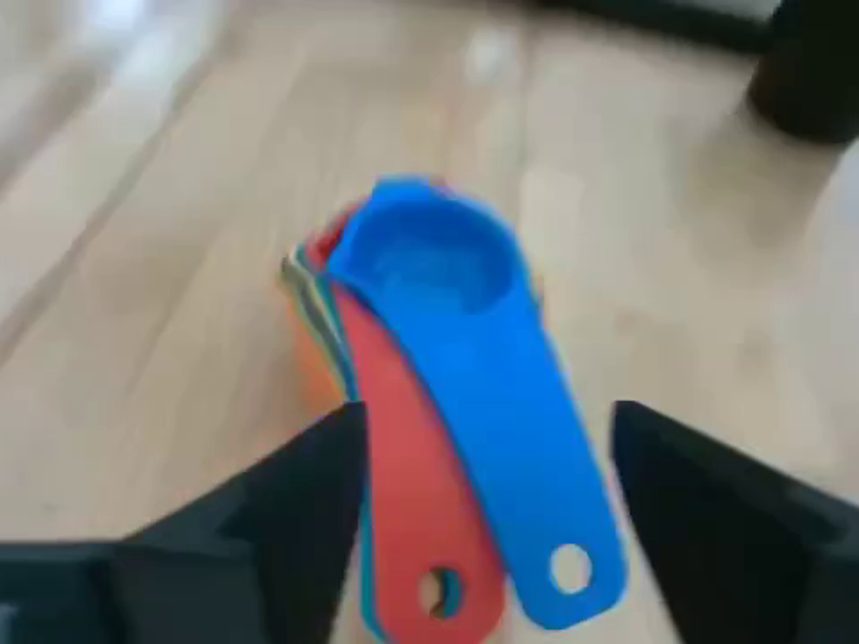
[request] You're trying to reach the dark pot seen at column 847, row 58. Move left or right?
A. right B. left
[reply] A
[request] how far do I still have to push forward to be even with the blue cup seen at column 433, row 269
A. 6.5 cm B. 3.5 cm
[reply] A
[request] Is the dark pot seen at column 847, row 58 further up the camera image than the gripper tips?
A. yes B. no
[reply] A
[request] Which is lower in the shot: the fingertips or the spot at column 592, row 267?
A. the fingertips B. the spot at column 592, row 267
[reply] A
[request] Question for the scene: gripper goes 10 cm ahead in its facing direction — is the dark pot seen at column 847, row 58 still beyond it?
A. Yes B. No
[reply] A
